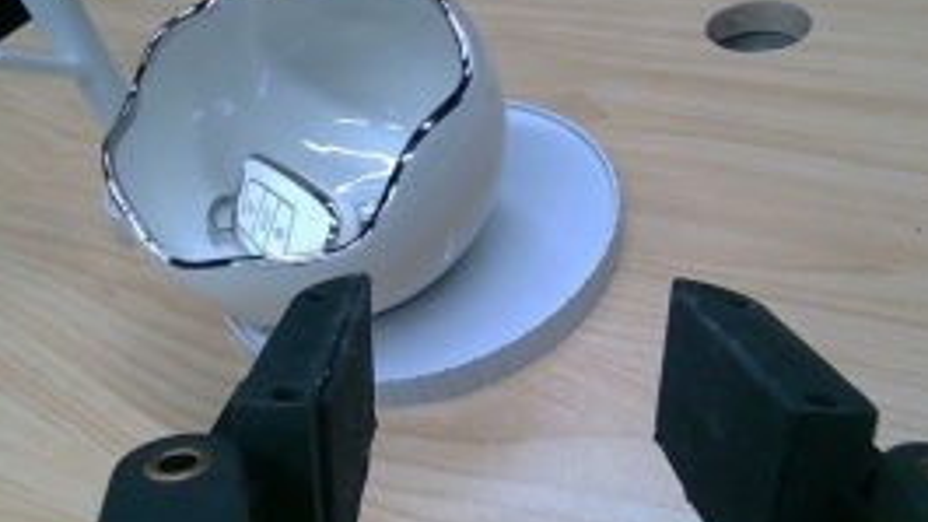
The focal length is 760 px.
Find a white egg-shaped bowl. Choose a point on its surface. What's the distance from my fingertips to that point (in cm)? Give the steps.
Where the fingertips would meet: at (517, 355), depth ≈ 11.2 cm
White egg-shaped bowl: at (316, 75), depth ≈ 30.5 cm
Forward = object depth − fingertip depth = 30.5 − 11.2 = 19.3 cm
Right of the fingertips ≈ -6.5 cm
Down from the fingertips ≈ -10.1 cm
Distance = √(forward² + right² + down²) = √(19.3² + (-6.5)² + (-10.1)²) = 22.7 cm
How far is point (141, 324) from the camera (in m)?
0.330
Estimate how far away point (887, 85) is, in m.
0.331
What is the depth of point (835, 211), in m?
0.288
